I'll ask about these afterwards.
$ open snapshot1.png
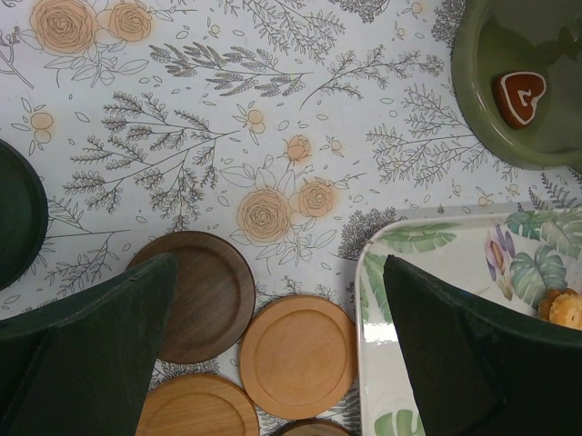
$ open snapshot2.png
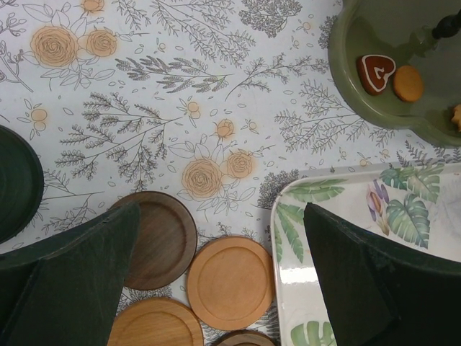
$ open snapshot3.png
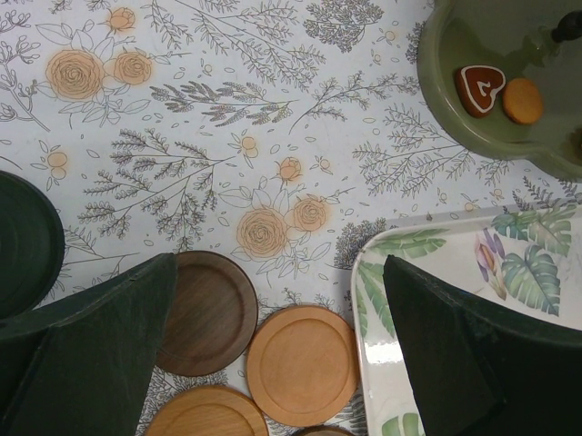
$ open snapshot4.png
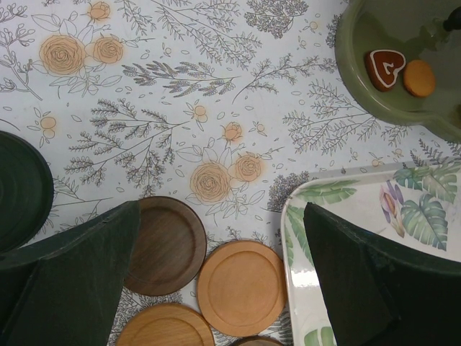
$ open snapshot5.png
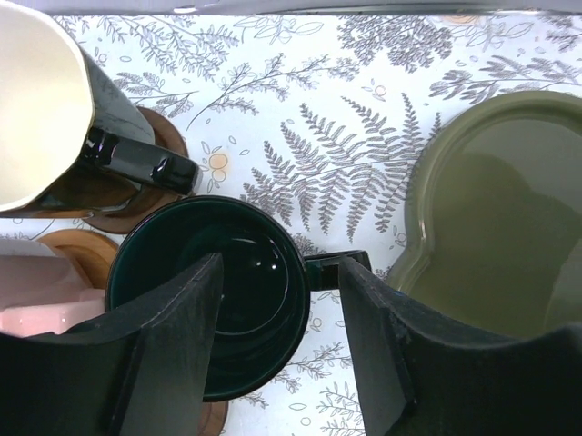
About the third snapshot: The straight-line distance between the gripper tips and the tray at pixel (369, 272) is 15.6 cm.
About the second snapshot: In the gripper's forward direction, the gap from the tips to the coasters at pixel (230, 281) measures 1.4 cm.
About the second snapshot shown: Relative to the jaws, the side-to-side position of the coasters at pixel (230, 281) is 0.6 cm to the right.
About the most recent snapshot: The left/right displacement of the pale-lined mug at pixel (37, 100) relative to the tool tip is 10.0 cm to the left.
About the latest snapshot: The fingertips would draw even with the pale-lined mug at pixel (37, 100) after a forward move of 4.8 cm.
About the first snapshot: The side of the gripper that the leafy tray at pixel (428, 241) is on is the right.
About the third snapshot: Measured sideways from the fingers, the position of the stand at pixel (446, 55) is 14.5 cm to the right.
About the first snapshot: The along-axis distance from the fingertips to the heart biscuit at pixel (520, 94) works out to 17.9 cm.
